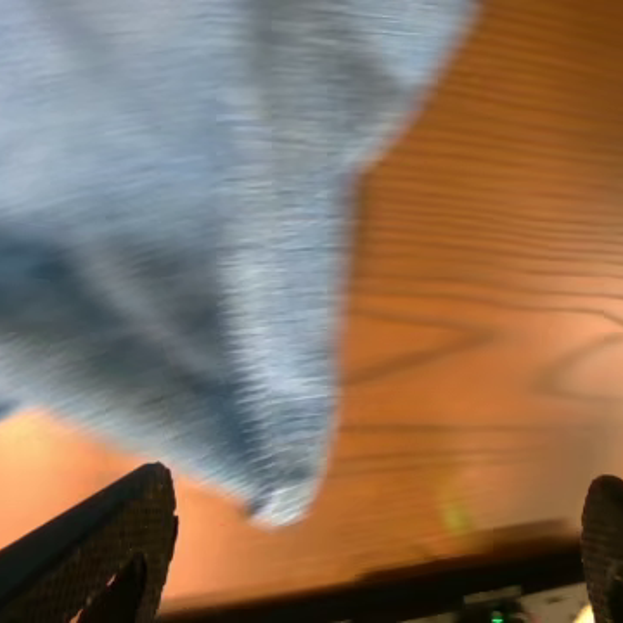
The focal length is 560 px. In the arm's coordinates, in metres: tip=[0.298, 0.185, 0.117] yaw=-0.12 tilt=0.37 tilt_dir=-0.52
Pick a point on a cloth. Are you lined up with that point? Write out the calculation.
Cloth: at (99, 154)
Where the gripper would land: (255, 221)
Gap right in the image ≈ -0.045 m
Gap up in the image ≈ 0.028 m
Image right, in the arm's axes = (cos(yaw), sin(yaw)) = (cos(-0.12), sin(-0.12)) = (0.993, -0.120)
Image up, in the arm's axes = (-sin(yaw), cos(yaw)) = (0.120, 0.993)
Move = gap right · image right + gap up · image up = -0.045 · (0.993, -0.120) + 0.028 · (0.120, 0.993) = (-0.041, 0.033) m
New position = tip + move = (0.298, 0.185) + (-0.041, 0.033) = (0.257, 0.218) m
Distance to move = √((-0.041)² + 0.033²) = 0.053 m
Lined up (within 0.02 m)? 0.053 ≥ 0.02, so no
